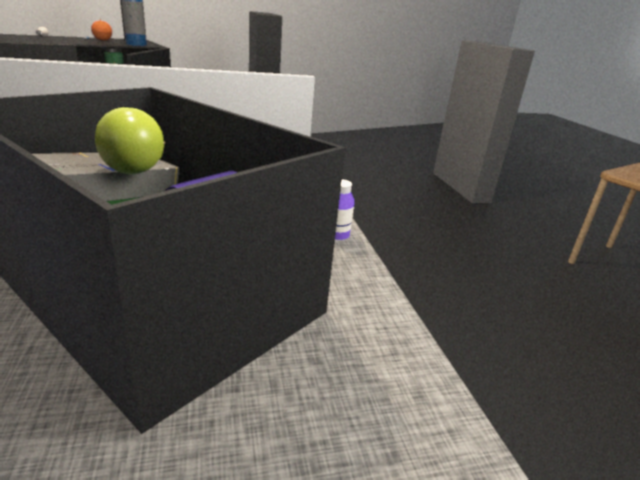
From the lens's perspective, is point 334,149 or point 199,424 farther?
point 334,149

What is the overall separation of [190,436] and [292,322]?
169mm

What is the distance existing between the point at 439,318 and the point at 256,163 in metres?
1.29

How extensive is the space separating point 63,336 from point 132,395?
146 millimetres

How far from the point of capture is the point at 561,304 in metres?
1.83

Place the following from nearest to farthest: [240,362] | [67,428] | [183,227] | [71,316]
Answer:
[183,227] → [67,428] → [71,316] → [240,362]

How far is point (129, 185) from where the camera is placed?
22.21 inches

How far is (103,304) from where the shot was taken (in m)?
0.35

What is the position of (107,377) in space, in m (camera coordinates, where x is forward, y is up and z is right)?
(0.408, -0.127, -0.197)

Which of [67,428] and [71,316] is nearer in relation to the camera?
[67,428]

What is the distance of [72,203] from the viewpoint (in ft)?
1.08

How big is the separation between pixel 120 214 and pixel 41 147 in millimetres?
387

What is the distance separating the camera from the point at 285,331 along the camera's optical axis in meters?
0.52

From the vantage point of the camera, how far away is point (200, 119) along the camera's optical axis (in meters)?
0.61

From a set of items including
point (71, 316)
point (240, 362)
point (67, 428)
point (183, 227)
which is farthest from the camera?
point (240, 362)

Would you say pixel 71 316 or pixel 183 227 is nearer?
pixel 183 227

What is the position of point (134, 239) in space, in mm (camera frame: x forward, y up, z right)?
(316, 0, -133)

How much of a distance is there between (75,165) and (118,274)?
0.28 m

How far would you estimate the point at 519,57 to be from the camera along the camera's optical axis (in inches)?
93.41

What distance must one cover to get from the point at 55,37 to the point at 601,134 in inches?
211.61

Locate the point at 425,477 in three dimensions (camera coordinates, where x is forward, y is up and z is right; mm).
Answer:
(381, -205, 91)

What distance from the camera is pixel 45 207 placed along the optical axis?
1.228ft

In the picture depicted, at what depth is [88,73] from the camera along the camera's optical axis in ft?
3.38
